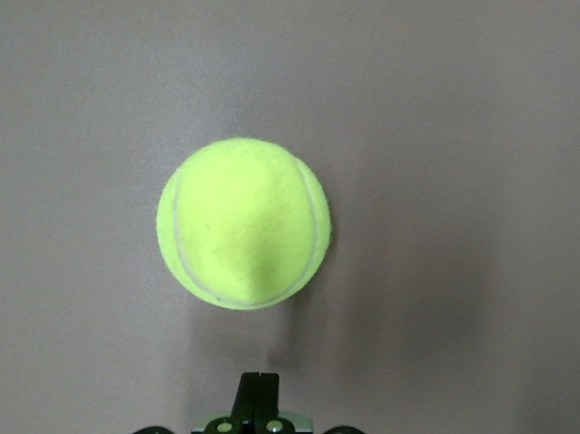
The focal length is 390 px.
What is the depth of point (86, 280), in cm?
17.3
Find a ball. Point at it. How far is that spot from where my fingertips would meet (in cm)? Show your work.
Where the fingertips would meet: at (258, 395), depth ≈ 16.4 cm
Ball: at (243, 223), depth ≈ 13.3 cm
Forward = object depth - fingertip depth = 13.3 - 16.4 = -3.1 cm
Right of the fingertips ≈ -0.3 cm
Down from the fingertips ≈ -7.0 cm
Distance = √(forward² + right² + down²) = √((-3.1)² + (-0.3)² + (-7.0)²) = 7.7 cm
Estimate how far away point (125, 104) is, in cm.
16.6
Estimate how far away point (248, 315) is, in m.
0.174
